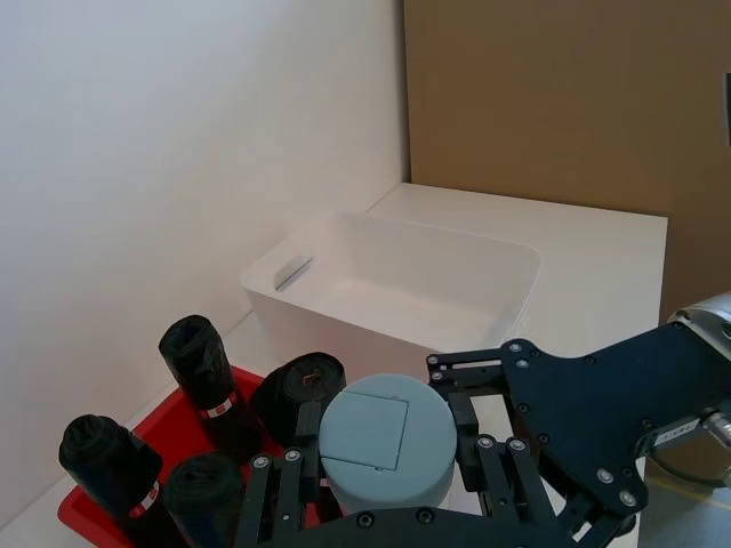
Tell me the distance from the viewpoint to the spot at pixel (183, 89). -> 0.483 meters.
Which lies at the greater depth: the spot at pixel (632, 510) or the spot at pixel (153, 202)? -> The spot at pixel (153, 202).
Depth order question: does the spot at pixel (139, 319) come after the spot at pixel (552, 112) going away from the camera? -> No.
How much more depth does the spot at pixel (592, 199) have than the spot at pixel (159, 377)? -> 0.279 meters.
